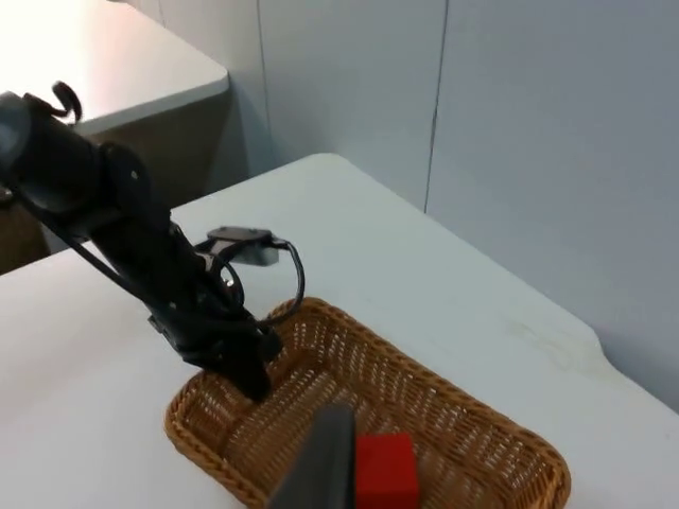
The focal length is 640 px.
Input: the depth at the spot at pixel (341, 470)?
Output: 3.5 inches
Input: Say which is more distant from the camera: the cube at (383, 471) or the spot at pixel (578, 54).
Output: the spot at pixel (578, 54)
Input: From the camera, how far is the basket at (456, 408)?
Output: 21.9 inches
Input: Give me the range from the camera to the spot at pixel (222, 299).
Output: 20.6 inches
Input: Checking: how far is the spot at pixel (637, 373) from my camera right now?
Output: 27.2 inches
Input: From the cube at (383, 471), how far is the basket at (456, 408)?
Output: 3.8 inches
